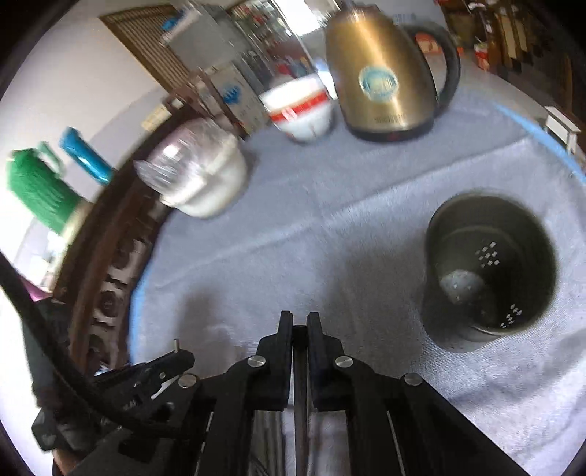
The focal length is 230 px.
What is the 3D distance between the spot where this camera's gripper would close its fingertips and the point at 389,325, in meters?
0.096

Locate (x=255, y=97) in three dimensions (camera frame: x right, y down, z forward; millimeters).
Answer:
(-444, -1719, 1932)

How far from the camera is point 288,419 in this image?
6.67 inches

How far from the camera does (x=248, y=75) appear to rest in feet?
6.000

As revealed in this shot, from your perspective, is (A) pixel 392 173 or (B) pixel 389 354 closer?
(B) pixel 389 354

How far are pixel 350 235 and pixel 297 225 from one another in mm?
76

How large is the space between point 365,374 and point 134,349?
1.468ft

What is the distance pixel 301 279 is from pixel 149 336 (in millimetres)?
301

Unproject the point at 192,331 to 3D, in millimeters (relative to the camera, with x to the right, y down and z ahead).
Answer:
(-145, 102, 279)

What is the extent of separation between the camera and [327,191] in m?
0.293

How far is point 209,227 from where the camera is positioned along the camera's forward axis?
386 millimetres

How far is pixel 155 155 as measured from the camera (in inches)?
12.45

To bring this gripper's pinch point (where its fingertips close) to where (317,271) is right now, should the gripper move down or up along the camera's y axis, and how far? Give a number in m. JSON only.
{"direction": "up", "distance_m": 0.022}

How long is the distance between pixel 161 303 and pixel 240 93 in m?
2.115

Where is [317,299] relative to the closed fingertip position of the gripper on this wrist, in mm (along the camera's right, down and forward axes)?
(20, 5, 94)

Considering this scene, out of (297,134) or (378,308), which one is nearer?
(378,308)

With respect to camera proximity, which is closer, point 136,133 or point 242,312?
point 242,312

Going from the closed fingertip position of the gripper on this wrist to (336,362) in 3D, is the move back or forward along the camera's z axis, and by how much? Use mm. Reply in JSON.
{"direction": "back", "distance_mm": 50}

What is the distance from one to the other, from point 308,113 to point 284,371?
35.9cm

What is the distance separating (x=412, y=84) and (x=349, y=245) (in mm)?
242

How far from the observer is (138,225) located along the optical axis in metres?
0.448

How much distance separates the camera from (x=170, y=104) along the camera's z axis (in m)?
1.078

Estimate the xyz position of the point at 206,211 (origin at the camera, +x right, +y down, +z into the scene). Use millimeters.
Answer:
(-164, -85, 380)

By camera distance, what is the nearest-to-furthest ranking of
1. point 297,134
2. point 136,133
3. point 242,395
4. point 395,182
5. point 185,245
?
point 242,395 < point 395,182 < point 297,134 < point 185,245 < point 136,133

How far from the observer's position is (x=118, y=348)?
13.67 inches

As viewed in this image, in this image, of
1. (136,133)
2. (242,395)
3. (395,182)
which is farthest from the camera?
(136,133)

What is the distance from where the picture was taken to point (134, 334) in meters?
0.349
